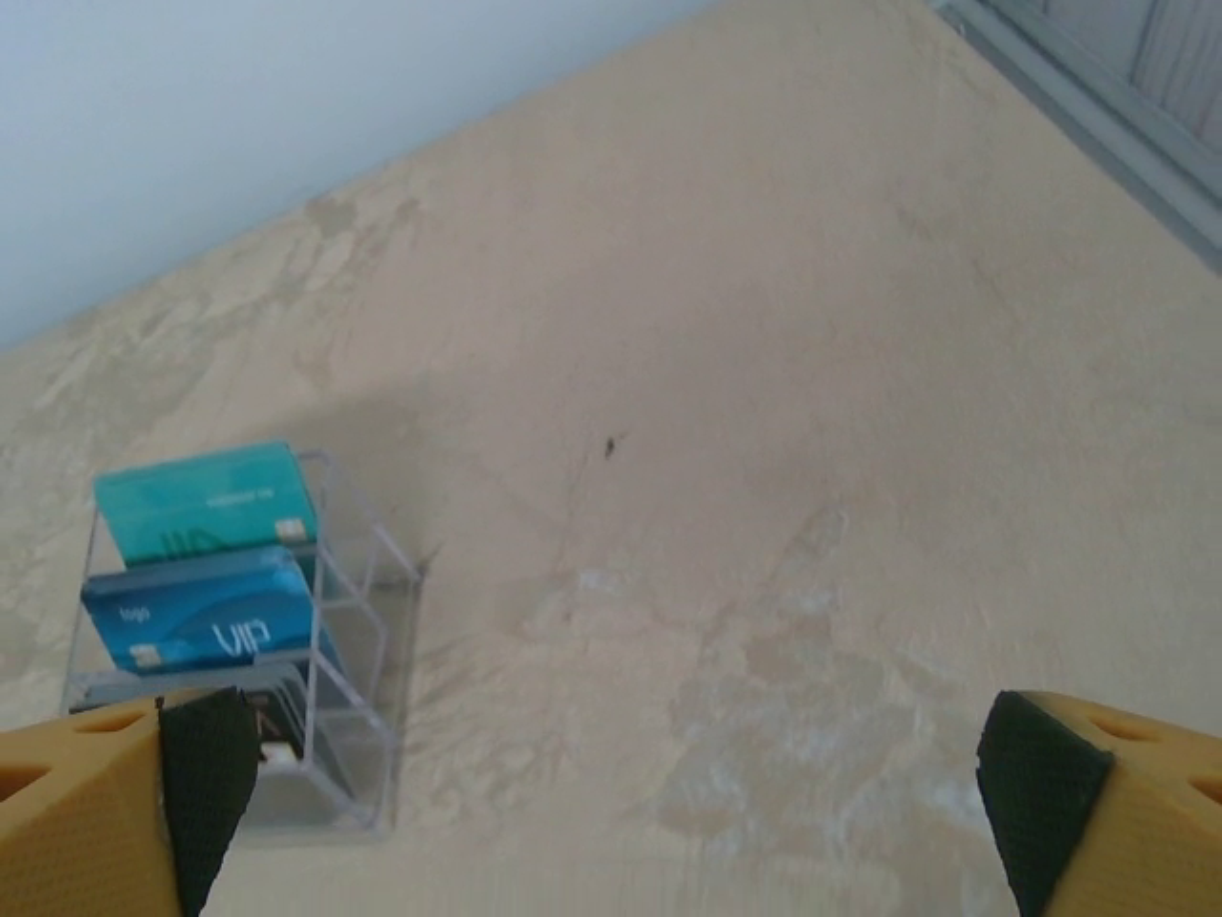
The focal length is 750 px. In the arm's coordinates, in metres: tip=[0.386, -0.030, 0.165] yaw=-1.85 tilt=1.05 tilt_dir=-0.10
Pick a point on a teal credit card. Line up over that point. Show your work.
Teal credit card: pixel (235, 497)
Where the gripper would land: (768, 835)
Error right in the picture ≈ -0.164 m
Error up in the picture ≈ 0.102 m
Picture right, in the arm's axes = (cos(yaw), sin(yaw)) = (cos(-1.85), sin(-1.85)) = (-0.276, -0.961)
Picture up, in the arm's axes = (-sin(yaw), cos(yaw)) = (0.961, -0.276)
Move = error right × picture right + error up × picture up = -0.164 × (-0.276, -0.961) + 0.102 × (0.961, -0.276) = (0.143, 0.129) m
Goal = tip + move = (0.386, -0.030) + (0.143, 0.129) = (0.529, 0.099) m
Distance to move = √(0.143² + 0.129²) = 0.193 m
Lined up before the move (within 0.02 m)? 0.193 ≥ 0.02, so no
